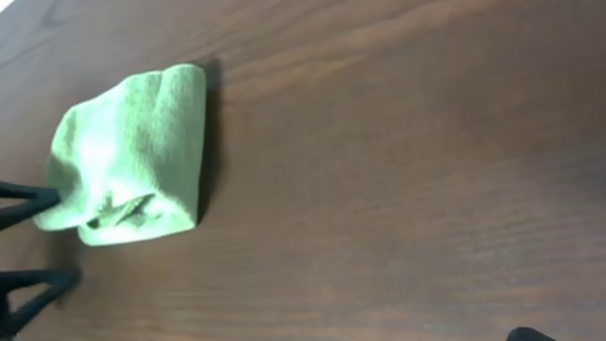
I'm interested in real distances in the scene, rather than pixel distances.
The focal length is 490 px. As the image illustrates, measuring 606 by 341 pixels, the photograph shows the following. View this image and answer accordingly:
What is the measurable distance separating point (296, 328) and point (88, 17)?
448 millimetres

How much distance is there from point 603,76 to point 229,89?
0.233 meters

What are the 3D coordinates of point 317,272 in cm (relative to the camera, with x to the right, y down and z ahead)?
(0.8, 5.8, 27.9)

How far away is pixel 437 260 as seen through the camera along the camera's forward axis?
245 millimetres

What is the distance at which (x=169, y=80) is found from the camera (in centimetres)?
35.5

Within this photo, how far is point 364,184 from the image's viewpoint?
11.04 inches

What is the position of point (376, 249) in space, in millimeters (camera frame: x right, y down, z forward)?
(38, 42, 264)

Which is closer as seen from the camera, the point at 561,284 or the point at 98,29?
the point at 561,284

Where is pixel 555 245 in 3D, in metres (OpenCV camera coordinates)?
(0.108, 0.032, 0.220)

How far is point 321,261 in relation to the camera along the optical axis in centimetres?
28.0

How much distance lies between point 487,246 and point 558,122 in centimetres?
6.5

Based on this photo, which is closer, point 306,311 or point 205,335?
point 306,311

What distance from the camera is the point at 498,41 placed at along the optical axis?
26.4cm

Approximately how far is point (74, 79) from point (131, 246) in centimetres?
24.3

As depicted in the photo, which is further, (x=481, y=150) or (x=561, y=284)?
(x=481, y=150)

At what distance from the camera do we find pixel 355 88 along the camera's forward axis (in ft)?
0.999

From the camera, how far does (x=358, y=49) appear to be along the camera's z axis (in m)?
0.314

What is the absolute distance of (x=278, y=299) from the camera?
288mm

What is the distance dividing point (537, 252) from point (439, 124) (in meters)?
0.081

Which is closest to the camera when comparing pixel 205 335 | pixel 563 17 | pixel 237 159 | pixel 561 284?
pixel 561 284

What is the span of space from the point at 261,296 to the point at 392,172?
108 millimetres

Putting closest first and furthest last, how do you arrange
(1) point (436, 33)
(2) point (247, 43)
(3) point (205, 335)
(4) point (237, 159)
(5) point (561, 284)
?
(5) point (561, 284)
(1) point (436, 33)
(3) point (205, 335)
(4) point (237, 159)
(2) point (247, 43)

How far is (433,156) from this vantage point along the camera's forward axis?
263 millimetres
